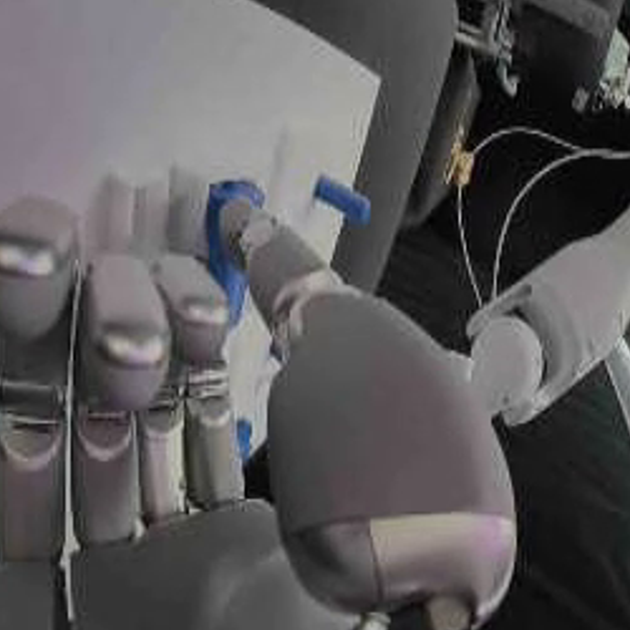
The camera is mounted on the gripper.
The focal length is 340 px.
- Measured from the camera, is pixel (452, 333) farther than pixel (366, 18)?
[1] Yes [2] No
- 1
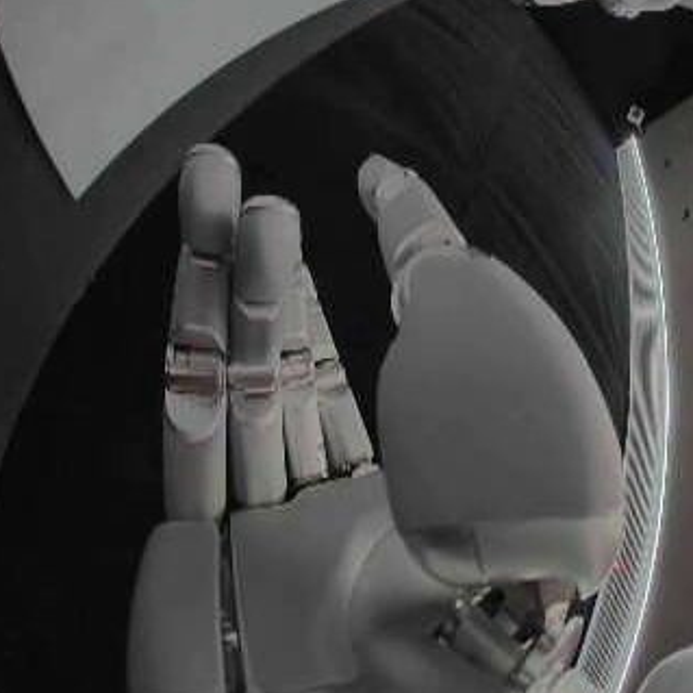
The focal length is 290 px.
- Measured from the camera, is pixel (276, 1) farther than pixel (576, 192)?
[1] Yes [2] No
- 2
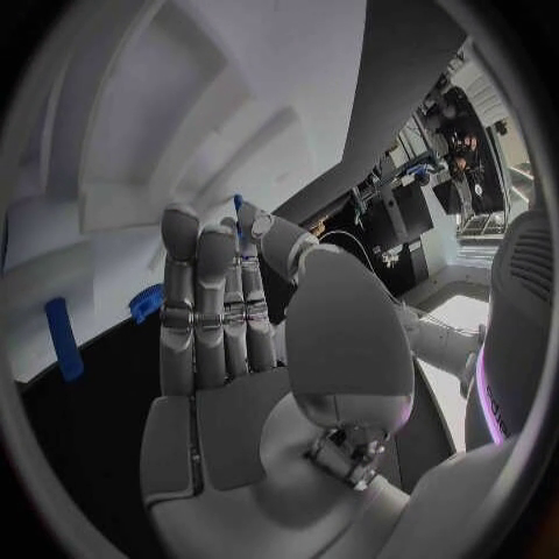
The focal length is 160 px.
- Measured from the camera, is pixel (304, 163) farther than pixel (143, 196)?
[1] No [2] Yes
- 2
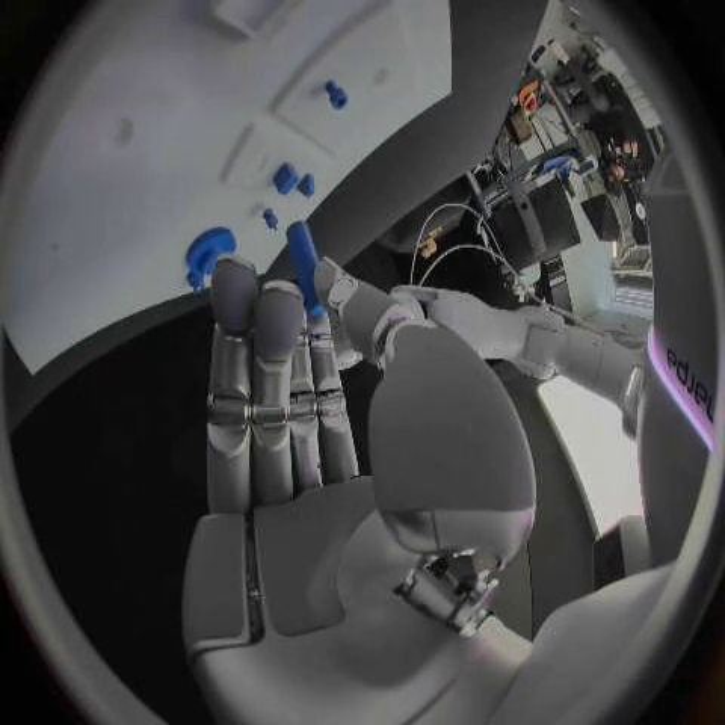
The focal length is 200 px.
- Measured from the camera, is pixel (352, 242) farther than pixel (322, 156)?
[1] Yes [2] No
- 1
